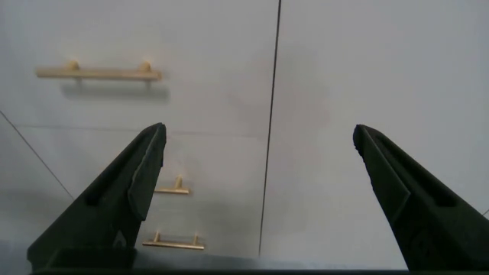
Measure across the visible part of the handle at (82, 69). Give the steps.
Physical span ≈ 13.9 cm
Edges: (37, 69), (159, 71)
Span in pixels = √((159 - 37)² + (71 - 69)²) = 122 px
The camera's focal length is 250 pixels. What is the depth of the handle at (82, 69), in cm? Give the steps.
Depth = focal length × physical span / span in pixels = 250 × 13.9 / 122 = 28.5 cm
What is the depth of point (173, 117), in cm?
32.4
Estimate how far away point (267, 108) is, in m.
0.303
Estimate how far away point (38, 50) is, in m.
0.268
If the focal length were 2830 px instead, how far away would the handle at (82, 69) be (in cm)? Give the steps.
Depth = focal length × physical span / span in pixels = 2830 × 13.9 / 122 = 322.4 cm
